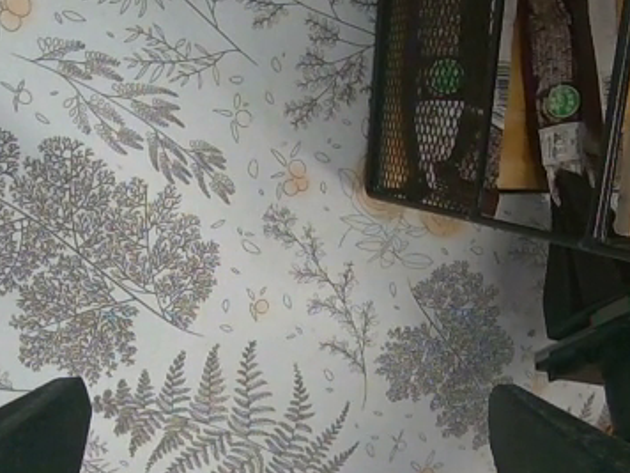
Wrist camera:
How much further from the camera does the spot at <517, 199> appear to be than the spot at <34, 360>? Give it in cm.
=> about 8.9 cm
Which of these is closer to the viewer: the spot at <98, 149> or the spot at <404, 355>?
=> the spot at <98, 149>
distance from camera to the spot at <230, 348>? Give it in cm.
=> about 35.6 cm
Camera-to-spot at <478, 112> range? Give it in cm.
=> about 33.8 cm
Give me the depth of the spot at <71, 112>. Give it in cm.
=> about 30.6 cm
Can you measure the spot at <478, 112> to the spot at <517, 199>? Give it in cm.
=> about 8.7 cm
